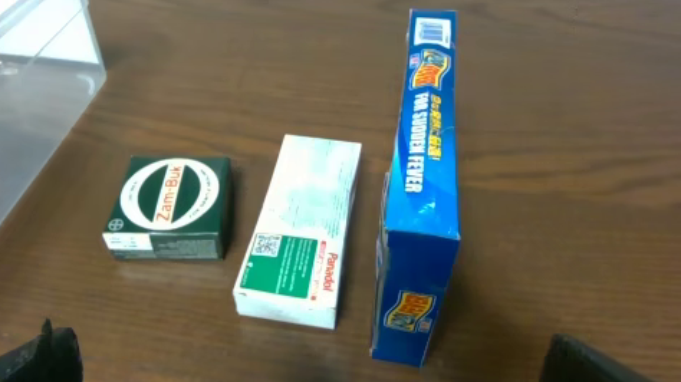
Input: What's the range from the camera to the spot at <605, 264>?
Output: 28.1 centimeters
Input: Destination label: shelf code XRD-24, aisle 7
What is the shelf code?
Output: XRD-24
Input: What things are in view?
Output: A green Zam-Buk box, a white and green Panadol box, a blue box, a clear plastic container, a wooden table and dark gripper tips are in view.
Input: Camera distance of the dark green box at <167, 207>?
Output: 25.5 centimeters
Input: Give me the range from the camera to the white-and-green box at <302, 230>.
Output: 24.8 centimeters
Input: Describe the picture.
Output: Three small product boxes sit in a row on a brown wood-grain table, with part of a clear plastic container at the upper left and dark gripper tips at the bottom edges.
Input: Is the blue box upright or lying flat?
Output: The blue box is standing upright on a narrow side.
